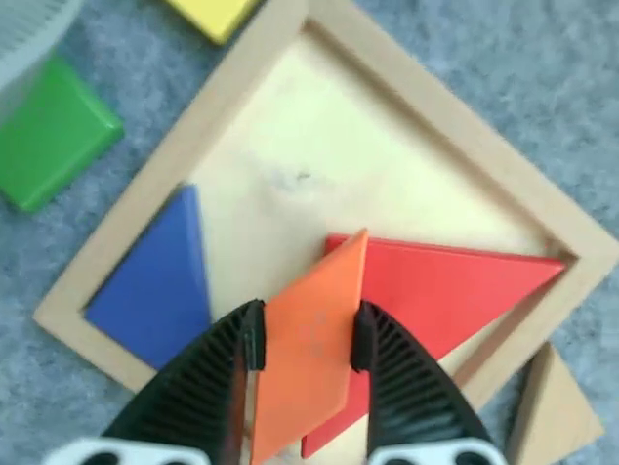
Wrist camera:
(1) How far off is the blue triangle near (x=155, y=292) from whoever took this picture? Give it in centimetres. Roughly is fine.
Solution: 12
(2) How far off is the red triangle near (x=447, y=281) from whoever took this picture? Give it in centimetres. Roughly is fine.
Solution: 12
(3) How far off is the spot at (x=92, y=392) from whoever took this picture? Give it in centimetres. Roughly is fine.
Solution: 14
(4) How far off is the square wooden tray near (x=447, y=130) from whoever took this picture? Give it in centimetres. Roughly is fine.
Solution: 12
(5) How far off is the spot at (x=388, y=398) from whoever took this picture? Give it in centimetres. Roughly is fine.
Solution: 9
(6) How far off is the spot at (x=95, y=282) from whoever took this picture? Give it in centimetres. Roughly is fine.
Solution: 12
